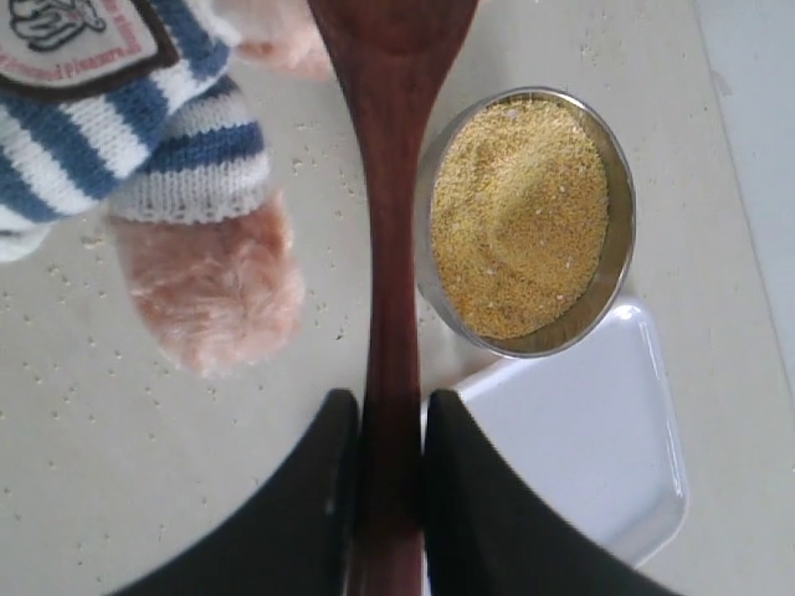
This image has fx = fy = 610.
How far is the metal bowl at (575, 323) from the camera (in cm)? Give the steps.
Physical size: about 13.7 cm
Edge pixels: (521, 88), (528, 357)
Apparent size = sqrt((528 - 521)^2 + (357 - 88)^2) = 269 px
Depth = focal length * physical size / apparent size = 610 * 13.7 / 269 = 31.1 cm
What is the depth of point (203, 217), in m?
0.158
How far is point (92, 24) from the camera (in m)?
0.125
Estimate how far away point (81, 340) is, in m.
0.284
